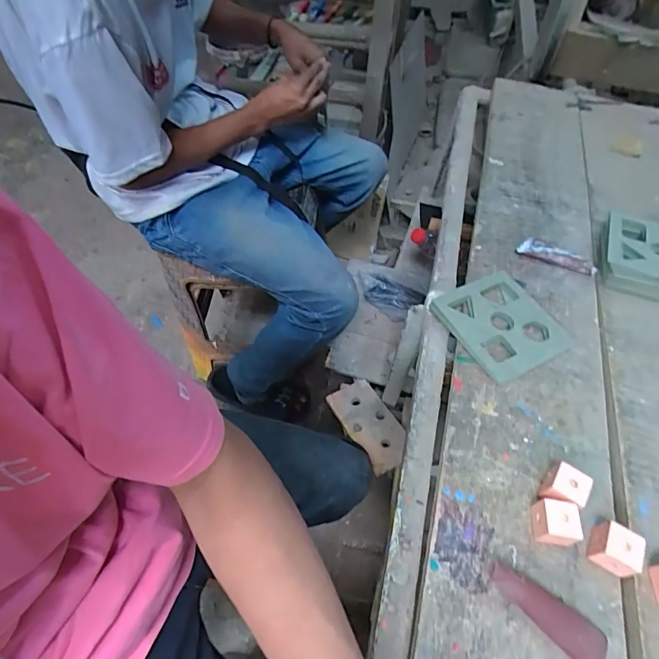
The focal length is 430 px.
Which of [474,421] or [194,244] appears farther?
[194,244]

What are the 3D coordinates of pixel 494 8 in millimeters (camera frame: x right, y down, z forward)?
(872, -1698, 2300)

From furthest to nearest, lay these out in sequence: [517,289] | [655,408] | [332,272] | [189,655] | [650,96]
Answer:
[650,96], [332,272], [517,289], [655,408], [189,655]

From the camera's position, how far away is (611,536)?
0.390 meters

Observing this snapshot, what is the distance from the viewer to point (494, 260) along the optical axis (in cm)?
63.4

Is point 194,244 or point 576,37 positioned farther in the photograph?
point 576,37

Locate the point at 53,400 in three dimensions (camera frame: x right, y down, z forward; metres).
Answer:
(-0.140, 0.036, 0.221)

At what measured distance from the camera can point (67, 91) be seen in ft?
1.754

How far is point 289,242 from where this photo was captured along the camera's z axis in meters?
0.736

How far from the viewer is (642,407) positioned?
0.497m

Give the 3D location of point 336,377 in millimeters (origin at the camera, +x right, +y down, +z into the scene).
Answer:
(20, 131, 1189)

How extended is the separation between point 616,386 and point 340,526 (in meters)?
0.706

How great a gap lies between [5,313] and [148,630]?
0.352 meters

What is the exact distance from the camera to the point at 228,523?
0.995ft

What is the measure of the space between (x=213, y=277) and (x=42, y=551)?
0.626m

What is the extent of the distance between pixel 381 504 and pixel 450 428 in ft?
2.033

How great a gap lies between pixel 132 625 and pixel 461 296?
501 millimetres

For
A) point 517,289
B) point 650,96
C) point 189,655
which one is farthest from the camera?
point 650,96

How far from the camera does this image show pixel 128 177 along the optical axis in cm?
62.9

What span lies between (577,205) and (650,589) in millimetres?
554

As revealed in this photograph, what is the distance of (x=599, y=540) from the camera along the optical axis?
0.397 metres

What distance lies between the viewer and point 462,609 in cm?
37.6

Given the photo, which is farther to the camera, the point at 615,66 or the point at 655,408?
the point at 615,66
